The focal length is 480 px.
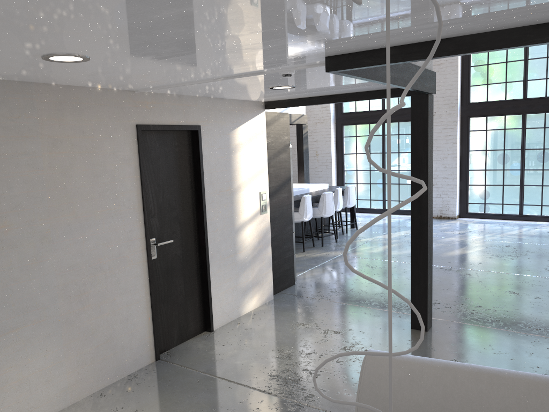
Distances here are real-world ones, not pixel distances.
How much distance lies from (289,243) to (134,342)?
2.58 metres

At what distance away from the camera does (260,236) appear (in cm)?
535

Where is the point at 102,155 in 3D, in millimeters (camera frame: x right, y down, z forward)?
(-1297, -434, 3588)

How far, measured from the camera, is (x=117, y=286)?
3.76m

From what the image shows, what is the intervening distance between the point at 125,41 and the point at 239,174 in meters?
2.96

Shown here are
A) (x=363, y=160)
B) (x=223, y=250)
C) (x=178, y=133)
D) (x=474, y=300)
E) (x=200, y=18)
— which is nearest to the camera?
(x=200, y=18)

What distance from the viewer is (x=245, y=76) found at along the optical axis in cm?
319

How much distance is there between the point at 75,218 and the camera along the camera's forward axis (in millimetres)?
3426

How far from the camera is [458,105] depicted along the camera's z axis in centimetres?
1018

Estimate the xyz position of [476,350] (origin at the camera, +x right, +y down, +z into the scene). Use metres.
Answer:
(1.73, 1.17, 4.07)

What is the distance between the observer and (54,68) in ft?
8.68

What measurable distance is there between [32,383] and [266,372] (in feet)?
5.55

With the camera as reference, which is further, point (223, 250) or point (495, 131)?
point (495, 131)

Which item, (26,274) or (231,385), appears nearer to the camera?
(26,274)

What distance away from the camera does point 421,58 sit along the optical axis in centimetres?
236

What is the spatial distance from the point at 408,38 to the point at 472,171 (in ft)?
29.6

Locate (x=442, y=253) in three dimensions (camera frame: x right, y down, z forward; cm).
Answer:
(265, 63, 748)

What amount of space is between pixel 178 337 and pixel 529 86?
8.80 m

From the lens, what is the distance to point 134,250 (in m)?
3.88

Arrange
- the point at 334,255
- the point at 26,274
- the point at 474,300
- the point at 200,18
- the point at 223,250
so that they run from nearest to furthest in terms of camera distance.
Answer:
1. the point at 200,18
2. the point at 26,274
3. the point at 223,250
4. the point at 474,300
5. the point at 334,255

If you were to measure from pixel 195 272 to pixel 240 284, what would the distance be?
2.22 feet

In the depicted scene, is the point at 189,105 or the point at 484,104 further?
the point at 484,104

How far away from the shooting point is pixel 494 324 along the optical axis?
15.1 feet
